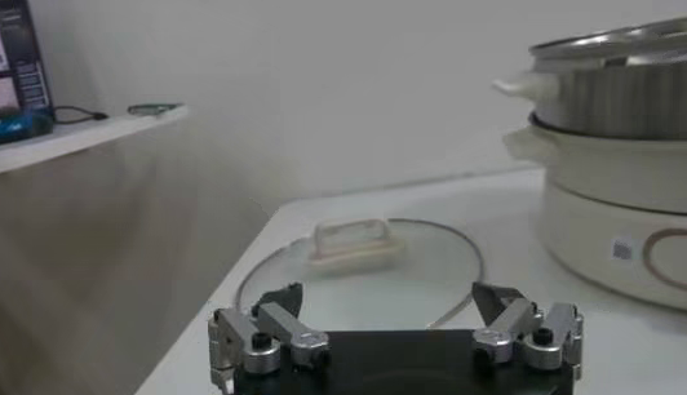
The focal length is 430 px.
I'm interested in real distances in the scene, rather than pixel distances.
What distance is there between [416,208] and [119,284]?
27.29 inches

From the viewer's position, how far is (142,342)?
1.00 meters

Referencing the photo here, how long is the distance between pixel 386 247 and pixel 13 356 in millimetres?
1084

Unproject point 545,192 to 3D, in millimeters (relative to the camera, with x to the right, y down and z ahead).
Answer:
(215, -5, 439)

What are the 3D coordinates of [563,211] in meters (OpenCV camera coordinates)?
(0.213, 0.013, 0.398)

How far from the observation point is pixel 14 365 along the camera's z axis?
1082 mm

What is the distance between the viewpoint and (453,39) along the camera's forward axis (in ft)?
2.27

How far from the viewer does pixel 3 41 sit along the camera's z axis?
2.393 ft

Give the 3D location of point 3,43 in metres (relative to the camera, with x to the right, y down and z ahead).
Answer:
(-0.566, -0.257, 0.730)

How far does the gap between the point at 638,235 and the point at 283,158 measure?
0.60 m

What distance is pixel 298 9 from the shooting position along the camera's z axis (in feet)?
2.35

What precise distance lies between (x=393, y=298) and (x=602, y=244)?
20.3 centimetres

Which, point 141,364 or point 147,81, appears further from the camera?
point 141,364

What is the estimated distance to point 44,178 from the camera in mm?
899

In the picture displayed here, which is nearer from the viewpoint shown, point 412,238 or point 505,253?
point 505,253

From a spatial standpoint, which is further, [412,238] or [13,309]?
[13,309]

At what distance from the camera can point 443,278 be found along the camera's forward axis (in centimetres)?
45.9

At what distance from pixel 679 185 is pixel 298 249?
442mm

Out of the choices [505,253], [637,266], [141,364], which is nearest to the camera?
[637,266]

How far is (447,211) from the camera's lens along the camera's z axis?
24.76 inches

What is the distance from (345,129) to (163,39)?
36.3cm

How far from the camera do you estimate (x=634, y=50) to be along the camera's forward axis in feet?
0.94

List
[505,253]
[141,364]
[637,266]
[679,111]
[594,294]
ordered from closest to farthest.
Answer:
[679,111]
[637,266]
[594,294]
[505,253]
[141,364]
